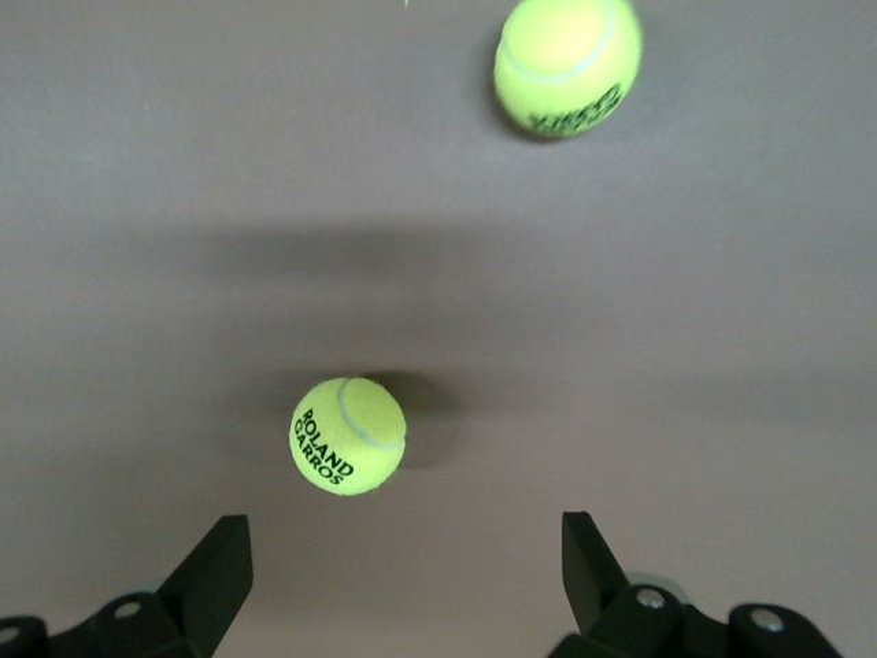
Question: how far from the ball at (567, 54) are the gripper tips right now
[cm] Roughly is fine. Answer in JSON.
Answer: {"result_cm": 20}

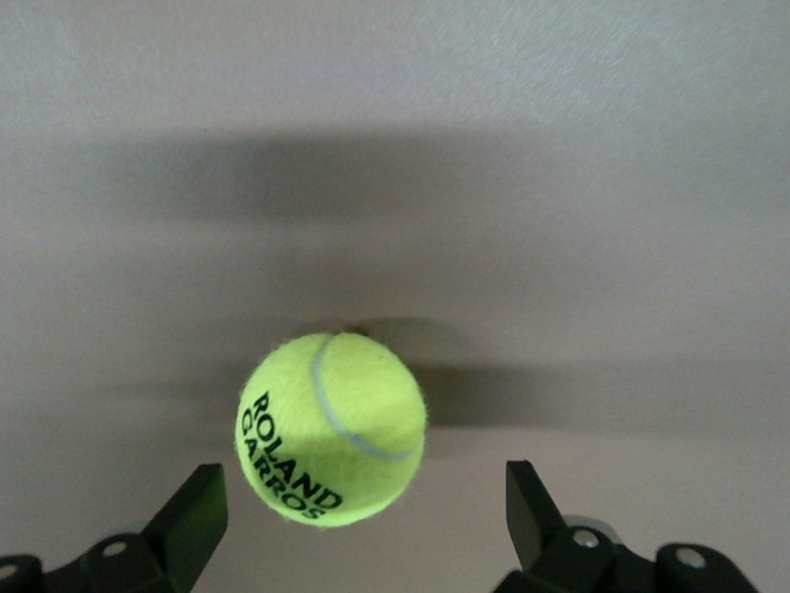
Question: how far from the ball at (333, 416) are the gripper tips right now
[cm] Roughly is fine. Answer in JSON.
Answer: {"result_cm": 3}

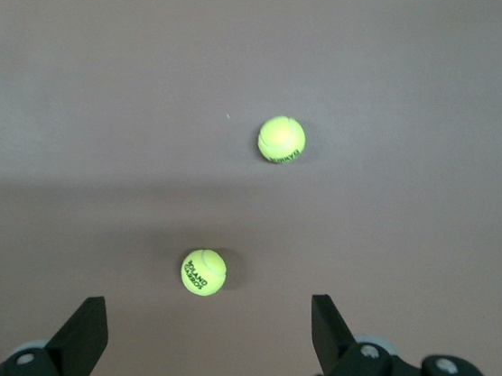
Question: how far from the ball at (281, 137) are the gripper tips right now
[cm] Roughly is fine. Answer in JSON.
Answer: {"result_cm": 35}

